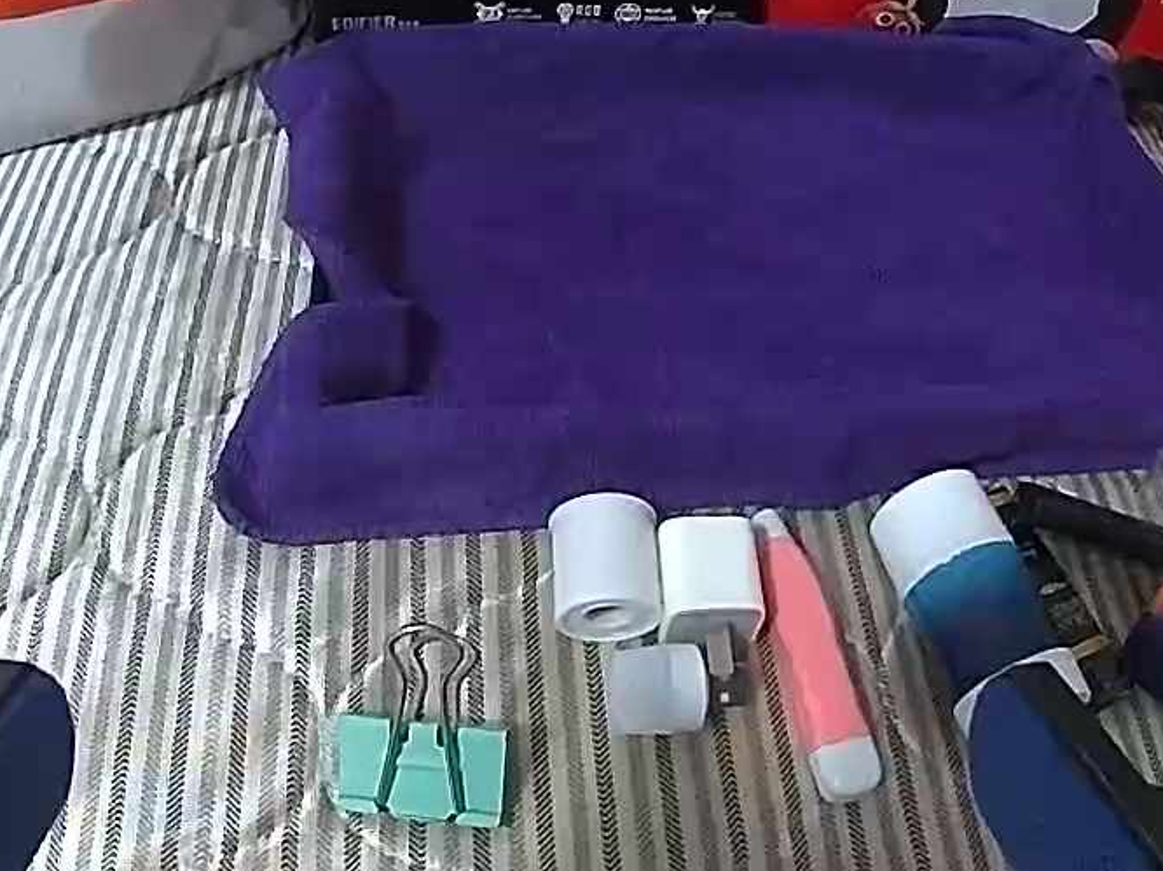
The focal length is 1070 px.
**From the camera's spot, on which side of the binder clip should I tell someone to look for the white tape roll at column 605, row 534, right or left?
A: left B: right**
B

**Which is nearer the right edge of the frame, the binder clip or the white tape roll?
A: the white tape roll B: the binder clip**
A

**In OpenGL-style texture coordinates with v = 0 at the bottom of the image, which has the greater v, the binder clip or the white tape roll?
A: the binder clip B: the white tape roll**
B

